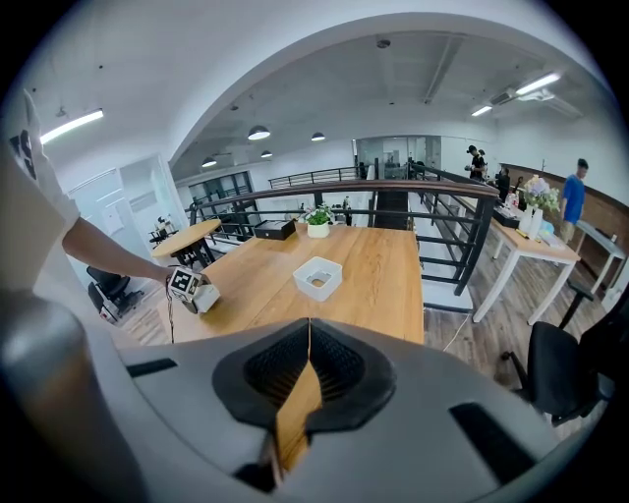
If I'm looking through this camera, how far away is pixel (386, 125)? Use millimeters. The depth is 4051 mm.
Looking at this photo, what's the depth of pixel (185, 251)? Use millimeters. I'd say 2052 mm.
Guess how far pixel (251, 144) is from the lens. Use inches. About 214.9 in from the camera.
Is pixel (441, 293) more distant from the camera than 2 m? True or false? False
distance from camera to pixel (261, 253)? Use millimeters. It's 783 mm away.
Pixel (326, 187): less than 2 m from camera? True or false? True
